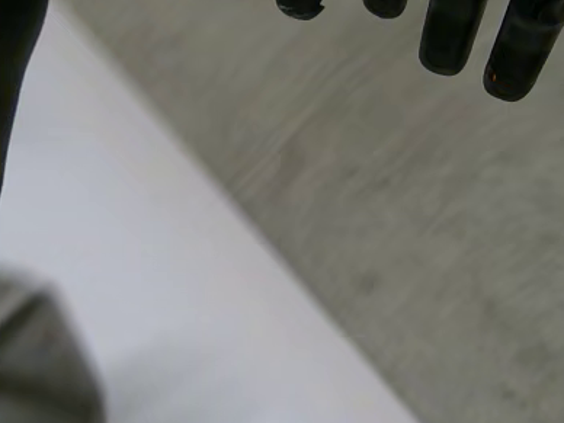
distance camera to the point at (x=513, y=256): 64.2 centimetres
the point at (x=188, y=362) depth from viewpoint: 48.1 centimetres
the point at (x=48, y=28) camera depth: 78.1 centimetres
